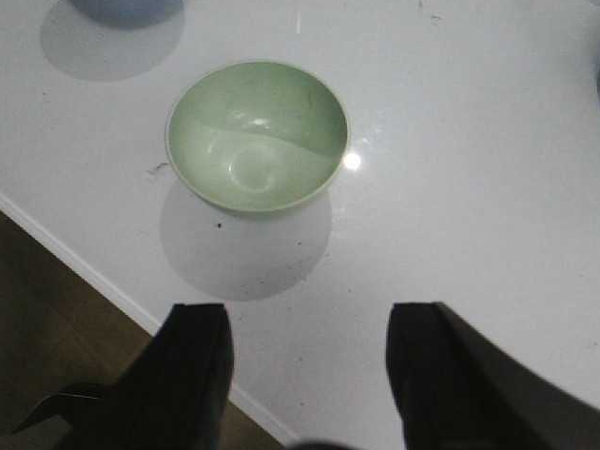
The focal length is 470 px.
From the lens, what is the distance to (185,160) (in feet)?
1.14

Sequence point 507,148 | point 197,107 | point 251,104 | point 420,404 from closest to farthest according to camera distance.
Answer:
point 420,404
point 197,107
point 251,104
point 507,148

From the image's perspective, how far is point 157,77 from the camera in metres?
0.43

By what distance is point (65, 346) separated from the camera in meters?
1.02

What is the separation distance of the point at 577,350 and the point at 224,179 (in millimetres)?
289

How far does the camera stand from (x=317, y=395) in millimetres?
322

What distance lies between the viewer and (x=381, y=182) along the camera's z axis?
15.36 inches

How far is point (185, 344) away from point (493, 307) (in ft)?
1.00

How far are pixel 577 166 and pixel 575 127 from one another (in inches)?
1.64

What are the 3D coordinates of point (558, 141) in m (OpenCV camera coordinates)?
(0.227, -0.074, 0.414)

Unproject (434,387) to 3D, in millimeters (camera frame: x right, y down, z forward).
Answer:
(24, 29, 86)

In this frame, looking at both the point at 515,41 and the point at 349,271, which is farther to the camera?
the point at 515,41

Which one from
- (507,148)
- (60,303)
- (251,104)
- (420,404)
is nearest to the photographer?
(420,404)

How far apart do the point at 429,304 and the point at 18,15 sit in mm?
510

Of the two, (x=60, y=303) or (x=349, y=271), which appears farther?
(x=60, y=303)

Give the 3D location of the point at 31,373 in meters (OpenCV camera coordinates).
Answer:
(-0.561, 0.310, 0.995)

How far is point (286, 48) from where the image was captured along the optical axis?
44.6cm

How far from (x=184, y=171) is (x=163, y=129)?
0.293 feet

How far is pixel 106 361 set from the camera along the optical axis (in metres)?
1.01

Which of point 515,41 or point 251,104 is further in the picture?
point 515,41

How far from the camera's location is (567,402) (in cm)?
7.5

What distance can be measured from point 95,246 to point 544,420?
349 mm

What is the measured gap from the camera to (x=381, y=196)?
0.39m
